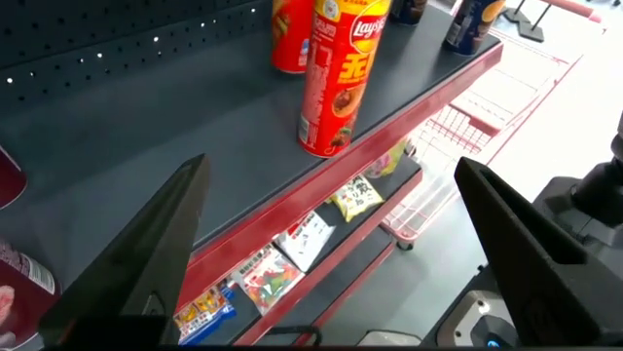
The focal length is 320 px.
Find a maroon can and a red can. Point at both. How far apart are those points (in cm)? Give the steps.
Maroon can: at (29, 284), depth ≈ 22.3 cm
Red can: at (348, 19), depth ≈ 27.4 cm
Offset in the image plane ≈ 31.3 cm
Depth offset = 27.4 - 22.3 = 5.1 cm
Straight-line distance = √(offset in the image plane² + depth offset²) = √(31.3² + 5.1²) = 31.7 cm
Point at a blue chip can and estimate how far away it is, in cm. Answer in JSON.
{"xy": [477, 15], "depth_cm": 54.8}
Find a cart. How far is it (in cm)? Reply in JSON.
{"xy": [470, 130], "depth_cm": 87.4}
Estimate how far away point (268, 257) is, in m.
0.699
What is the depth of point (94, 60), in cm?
40.9
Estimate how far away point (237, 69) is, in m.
0.483
